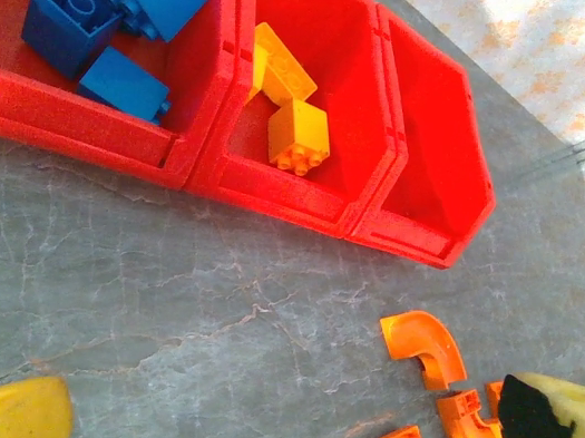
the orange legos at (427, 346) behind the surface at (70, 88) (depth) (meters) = 0.099
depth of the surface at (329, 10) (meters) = 0.336
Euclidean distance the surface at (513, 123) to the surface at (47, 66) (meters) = 0.648
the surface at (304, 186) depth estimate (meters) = 0.272
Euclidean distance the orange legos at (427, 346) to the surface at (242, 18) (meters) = 0.266
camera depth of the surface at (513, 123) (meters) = 0.680
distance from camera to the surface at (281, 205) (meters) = 0.270
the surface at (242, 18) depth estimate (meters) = 0.234
